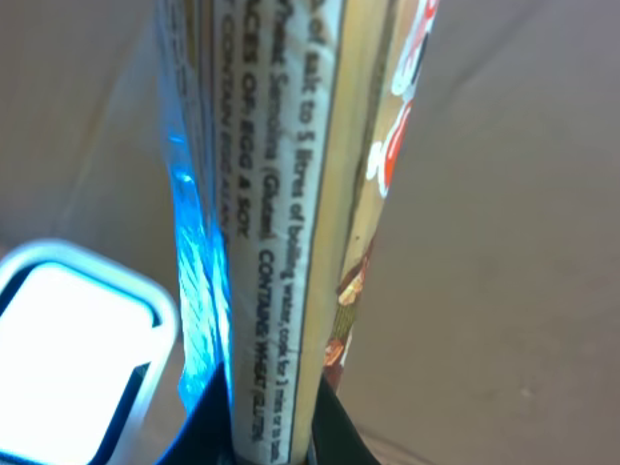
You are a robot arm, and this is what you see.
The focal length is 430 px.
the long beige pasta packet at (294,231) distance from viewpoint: 55 millimetres
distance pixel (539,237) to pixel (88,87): 265 millimetres
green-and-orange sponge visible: NO
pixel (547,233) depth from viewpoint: 252 millimetres
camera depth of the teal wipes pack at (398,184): teal wipes pack not visible
